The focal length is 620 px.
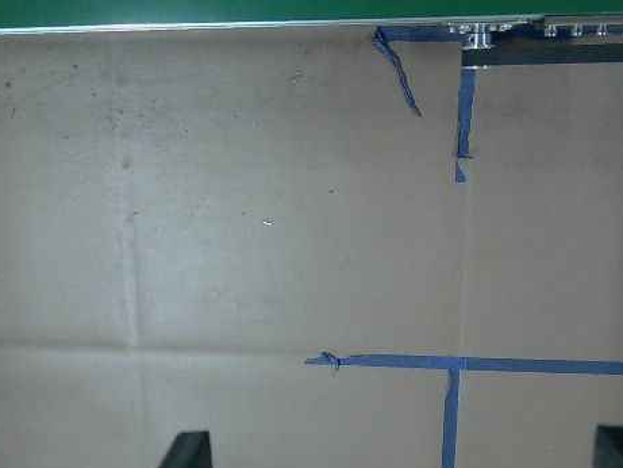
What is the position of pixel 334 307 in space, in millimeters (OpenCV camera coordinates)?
(17, 55, 469)

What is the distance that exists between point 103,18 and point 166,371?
26.8 centimetres

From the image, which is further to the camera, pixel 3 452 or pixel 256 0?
pixel 3 452

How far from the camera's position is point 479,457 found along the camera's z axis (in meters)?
0.482

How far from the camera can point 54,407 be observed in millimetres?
523

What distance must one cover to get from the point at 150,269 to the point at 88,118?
0.119 metres

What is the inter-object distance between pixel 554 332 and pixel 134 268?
12.46 inches

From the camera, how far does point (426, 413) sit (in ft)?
1.573

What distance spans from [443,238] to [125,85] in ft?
0.826

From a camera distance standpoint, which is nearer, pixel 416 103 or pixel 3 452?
pixel 416 103

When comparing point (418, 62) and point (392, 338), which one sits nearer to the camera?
point (418, 62)

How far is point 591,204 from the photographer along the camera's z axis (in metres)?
0.424

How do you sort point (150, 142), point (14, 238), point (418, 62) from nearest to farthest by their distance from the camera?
point (418, 62)
point (150, 142)
point (14, 238)

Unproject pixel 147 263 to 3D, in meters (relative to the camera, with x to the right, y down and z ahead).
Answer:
(-0.122, 0.022, 0.481)

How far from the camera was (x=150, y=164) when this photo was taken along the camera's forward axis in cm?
46.2

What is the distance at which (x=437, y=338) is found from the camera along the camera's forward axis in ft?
1.522

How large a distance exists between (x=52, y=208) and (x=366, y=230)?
235 millimetres

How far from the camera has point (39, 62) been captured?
0.455 meters

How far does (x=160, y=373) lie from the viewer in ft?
1.649

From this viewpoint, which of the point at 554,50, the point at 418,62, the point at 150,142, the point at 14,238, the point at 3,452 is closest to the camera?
the point at 554,50

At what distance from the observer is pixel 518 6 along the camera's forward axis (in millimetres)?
334

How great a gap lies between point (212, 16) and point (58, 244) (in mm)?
227

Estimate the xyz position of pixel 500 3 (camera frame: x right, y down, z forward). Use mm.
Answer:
(105, -128, 336)
